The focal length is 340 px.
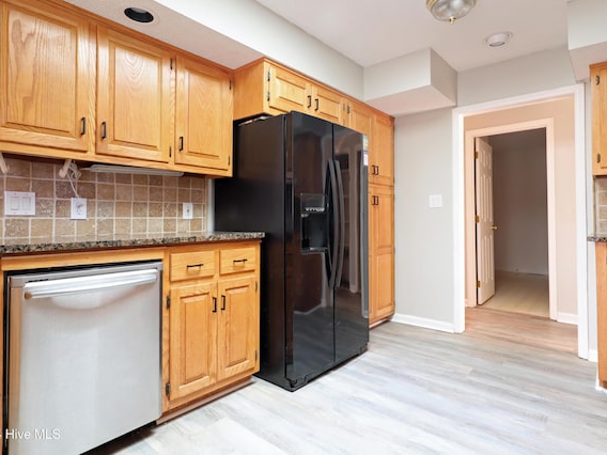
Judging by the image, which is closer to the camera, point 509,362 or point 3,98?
point 3,98

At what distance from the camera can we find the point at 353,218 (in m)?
2.57

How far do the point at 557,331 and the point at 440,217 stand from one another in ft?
5.09

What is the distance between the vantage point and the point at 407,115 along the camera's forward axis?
361cm

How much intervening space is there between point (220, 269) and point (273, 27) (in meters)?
1.65

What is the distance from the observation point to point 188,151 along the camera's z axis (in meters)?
2.18

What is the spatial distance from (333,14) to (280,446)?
2.63m

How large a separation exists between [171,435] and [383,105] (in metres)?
3.07

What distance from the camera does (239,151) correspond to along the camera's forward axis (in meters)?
2.43

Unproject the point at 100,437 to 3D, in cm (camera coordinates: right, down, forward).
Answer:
(-88, 92, 150)

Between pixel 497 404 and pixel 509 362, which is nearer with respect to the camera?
pixel 497 404

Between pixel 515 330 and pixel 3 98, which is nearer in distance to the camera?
pixel 3 98

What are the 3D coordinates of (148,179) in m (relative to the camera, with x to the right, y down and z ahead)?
(-1.02, -0.31, 2.24)

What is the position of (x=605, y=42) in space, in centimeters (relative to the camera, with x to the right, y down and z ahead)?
(182, -112, 205)

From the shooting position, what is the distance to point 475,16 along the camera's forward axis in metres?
2.39

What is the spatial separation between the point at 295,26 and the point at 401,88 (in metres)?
1.06

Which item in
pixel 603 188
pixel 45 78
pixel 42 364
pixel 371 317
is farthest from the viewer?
pixel 371 317

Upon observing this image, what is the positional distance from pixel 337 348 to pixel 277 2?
7.78 feet

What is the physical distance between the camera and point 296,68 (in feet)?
8.15

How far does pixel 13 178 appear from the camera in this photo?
5.73ft

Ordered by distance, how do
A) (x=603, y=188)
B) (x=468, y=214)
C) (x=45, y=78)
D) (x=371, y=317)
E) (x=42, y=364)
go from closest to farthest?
(x=42, y=364) → (x=45, y=78) → (x=603, y=188) → (x=371, y=317) → (x=468, y=214)

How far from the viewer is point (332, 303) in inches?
95.0

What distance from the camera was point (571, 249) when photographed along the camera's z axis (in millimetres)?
3666
